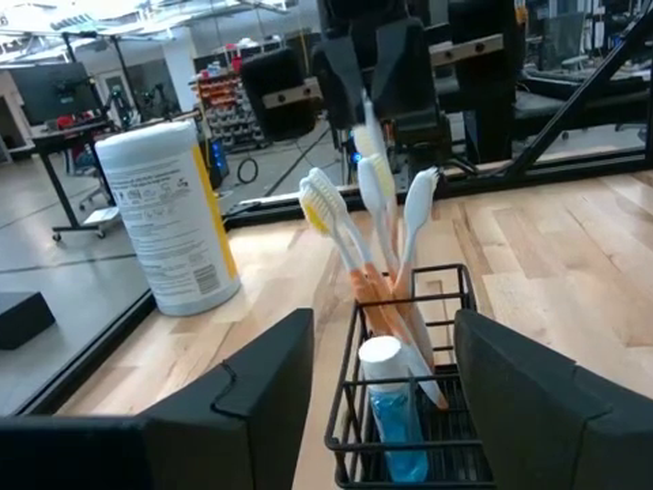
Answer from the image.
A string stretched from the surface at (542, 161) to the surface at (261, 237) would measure 46.6 cm.
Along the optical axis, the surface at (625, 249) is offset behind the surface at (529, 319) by 6.3 cm.
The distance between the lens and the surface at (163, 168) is 47.4 cm.
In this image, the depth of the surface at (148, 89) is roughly 424.0 cm.
